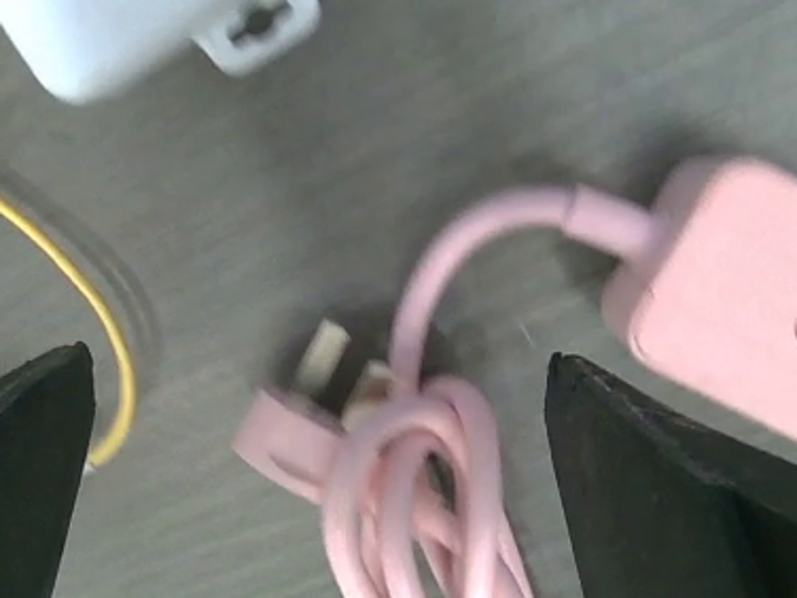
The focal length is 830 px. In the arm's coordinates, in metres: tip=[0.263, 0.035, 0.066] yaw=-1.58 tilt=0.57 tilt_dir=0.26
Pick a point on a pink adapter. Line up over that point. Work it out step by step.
Pink adapter: at (772, 297)
Where the gripper would land: (355, 279)
Gap right in the picture ~ 0.083 m
Gap up in the picture ~ 0.012 m, ignoring height (the point only appears below the landing spot because of the viewpoint)
Picture right, in the arm's axes = (cos(yaw), sin(yaw)) = (cos(-1.58), sin(-1.58)) = (-0.009, -1.000)
Picture up, in the arm's axes = (-sin(yaw), cos(yaw)) = (1.000, -0.009)
Move = gap right * picture right + gap up * picture up = 0.083 * (-0.009, -1.000) + 0.012 * (1.000, -0.009) = (0.011, -0.083) m
Target = tip + move = (0.263, 0.035) + (0.011, -0.083) = (0.274, -0.048) m
Length of the move = sqrt(0.011**2 + (-0.083)**2) = 0.084 m
Lined up before the move (within 0.02 m)? 0.084 >= 0.02, so no
